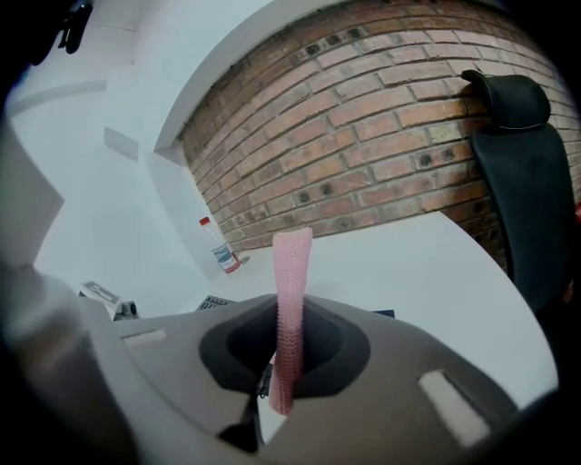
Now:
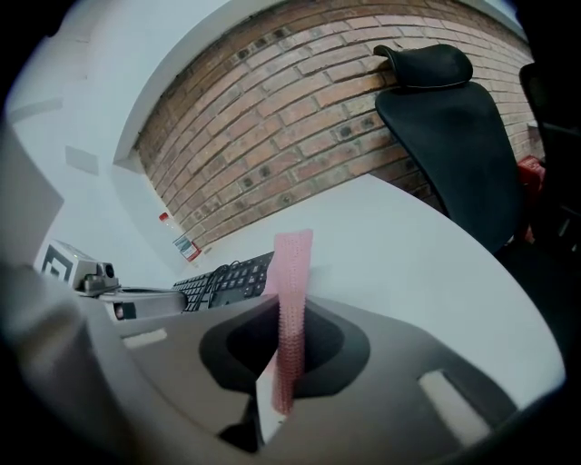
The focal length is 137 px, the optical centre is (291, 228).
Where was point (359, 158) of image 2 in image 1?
[434, 192]
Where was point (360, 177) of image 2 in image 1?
[431, 214]
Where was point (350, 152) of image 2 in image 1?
[426, 184]
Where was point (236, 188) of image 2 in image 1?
[289, 201]
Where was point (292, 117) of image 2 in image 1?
[369, 132]
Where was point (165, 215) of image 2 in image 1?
[207, 220]
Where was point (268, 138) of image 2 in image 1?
[337, 152]
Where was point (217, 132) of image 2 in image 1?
[276, 135]
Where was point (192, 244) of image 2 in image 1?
[232, 256]
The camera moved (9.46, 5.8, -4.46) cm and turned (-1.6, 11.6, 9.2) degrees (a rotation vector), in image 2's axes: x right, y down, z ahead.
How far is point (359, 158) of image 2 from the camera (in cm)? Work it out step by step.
Same point in image 1: (434, 192)
Lens distortion: too large to triangulate
Estimated depth ≈ 38.4 cm
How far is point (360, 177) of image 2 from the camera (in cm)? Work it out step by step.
Same point in image 1: (431, 214)
Lens distortion: too large to triangulate
Estimated depth ≈ 39.5 cm
